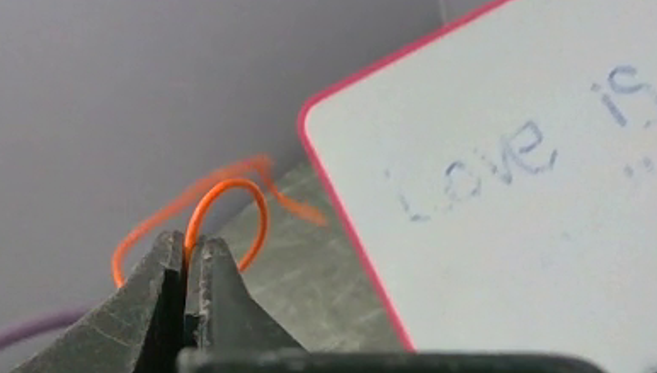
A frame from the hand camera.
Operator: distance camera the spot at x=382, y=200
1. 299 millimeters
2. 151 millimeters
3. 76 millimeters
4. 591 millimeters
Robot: 4
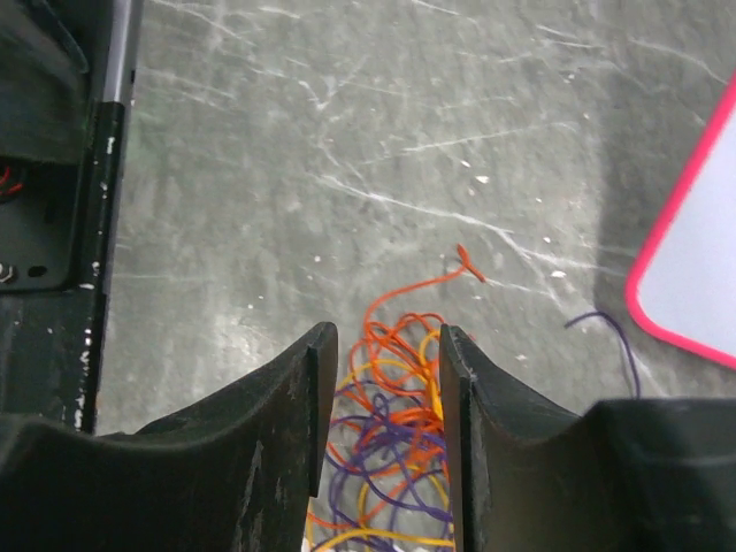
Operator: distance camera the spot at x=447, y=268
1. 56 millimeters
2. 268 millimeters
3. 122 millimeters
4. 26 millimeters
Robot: 2
